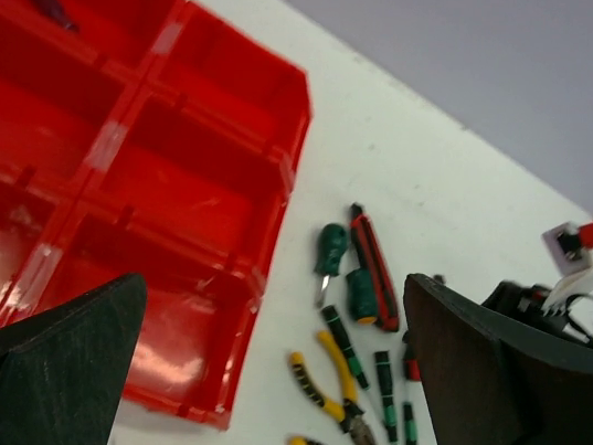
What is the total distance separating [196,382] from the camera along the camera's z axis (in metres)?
0.37

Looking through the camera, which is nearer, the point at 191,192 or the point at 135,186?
the point at 135,186

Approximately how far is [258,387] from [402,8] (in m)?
0.52

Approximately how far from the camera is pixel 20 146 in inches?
14.30

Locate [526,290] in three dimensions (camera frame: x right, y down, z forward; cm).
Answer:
(17.7, 5.3, 33.1)

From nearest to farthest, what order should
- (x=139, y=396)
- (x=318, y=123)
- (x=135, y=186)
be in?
1. (x=139, y=396)
2. (x=135, y=186)
3. (x=318, y=123)

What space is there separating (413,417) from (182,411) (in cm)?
28.0

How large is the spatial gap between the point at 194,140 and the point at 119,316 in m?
0.30

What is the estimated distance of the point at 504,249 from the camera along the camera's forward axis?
69.3 centimetres

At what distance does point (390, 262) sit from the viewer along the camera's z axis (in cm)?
55.1

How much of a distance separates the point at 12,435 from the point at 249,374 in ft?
1.12

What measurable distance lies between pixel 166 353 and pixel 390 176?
390 mm

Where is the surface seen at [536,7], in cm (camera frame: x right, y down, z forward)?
(31.1, -27.9, 56.6)

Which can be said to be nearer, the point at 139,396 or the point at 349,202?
the point at 139,396

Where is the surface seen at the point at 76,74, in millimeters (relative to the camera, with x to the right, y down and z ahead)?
(-182, -122, 354)

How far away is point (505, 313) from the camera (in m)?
0.33

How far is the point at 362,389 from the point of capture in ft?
1.50

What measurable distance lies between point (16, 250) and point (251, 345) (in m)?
0.22

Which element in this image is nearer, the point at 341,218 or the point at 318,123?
the point at 341,218

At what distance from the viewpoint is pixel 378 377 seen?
18.66 inches

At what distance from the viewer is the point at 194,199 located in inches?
17.27

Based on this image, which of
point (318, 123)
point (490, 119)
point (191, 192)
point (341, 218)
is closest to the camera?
point (191, 192)

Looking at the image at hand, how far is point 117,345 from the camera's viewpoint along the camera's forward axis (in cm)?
12.5
